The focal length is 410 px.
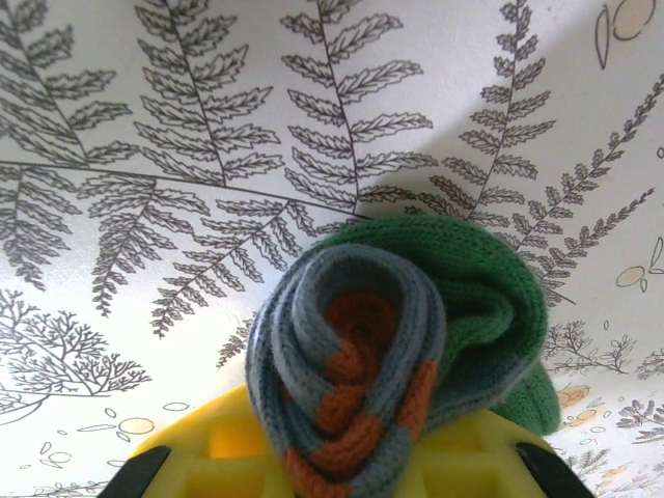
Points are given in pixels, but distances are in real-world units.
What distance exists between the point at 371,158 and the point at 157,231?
42 millimetres

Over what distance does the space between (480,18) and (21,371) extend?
117 mm

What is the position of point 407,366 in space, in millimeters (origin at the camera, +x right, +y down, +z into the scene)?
(11, 18, 63)

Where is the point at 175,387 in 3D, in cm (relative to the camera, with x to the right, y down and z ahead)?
(-4.2, 3.6, 10.5)

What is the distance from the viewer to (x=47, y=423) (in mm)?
104

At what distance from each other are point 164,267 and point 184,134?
2.9 centimetres

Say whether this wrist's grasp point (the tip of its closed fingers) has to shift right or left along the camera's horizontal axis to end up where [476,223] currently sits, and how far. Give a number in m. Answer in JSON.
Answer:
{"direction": "right", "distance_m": 0.029}

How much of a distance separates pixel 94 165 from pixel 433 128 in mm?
57

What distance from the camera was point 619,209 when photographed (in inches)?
3.70

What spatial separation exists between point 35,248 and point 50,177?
0.016 meters

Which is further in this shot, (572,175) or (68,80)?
(572,175)

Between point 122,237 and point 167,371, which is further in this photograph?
point 167,371

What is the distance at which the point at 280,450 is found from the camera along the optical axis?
6.1 centimetres

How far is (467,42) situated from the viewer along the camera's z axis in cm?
6.3

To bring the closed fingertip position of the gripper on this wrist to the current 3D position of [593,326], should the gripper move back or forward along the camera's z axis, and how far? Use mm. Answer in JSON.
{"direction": "forward", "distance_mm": 31}

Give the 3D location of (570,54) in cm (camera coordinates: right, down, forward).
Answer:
(4.0, -3.3, 6.8)

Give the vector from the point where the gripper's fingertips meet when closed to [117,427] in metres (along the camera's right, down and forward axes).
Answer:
(-0.062, 0.015, 0.018)

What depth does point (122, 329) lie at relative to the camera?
0.088 m

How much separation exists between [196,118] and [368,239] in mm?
38

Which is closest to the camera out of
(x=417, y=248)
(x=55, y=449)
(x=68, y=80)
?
(x=68, y=80)

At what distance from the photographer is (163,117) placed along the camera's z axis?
62 millimetres

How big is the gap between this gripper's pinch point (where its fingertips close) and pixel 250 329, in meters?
0.027

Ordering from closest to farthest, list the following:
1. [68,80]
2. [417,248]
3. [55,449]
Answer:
1. [68,80]
2. [417,248]
3. [55,449]

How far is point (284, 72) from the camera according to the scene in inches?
2.41

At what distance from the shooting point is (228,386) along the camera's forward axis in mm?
109

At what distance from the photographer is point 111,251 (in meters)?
0.075

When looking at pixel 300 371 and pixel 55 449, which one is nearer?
pixel 300 371
